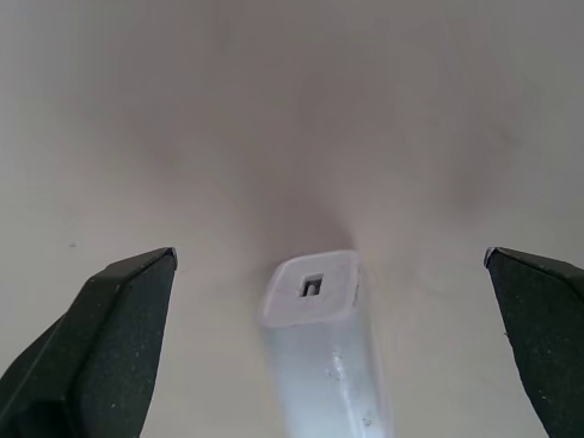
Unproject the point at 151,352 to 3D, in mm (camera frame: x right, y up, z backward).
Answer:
(-26, -25, -86)

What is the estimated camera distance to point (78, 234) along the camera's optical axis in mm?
149

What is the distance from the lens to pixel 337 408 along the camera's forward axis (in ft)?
0.336

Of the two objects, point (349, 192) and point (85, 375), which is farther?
point (349, 192)

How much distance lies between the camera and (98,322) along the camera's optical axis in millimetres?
66

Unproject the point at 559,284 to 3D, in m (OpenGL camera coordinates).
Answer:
(0.044, -0.011, -0.077)

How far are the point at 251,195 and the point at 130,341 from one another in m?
0.066

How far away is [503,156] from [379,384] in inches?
2.55

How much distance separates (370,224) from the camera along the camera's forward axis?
0.425ft

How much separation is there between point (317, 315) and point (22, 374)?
5.7 centimetres

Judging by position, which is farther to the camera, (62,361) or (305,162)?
(305,162)

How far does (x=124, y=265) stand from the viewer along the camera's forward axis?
0.087 metres

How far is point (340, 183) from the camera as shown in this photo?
0.128 m

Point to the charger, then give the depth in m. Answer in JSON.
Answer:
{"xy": [327, 372], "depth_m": 0.100}

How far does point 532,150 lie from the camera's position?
11.7cm

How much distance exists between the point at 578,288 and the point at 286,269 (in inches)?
2.68

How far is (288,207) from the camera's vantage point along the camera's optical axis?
133mm

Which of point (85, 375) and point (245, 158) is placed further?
point (245, 158)
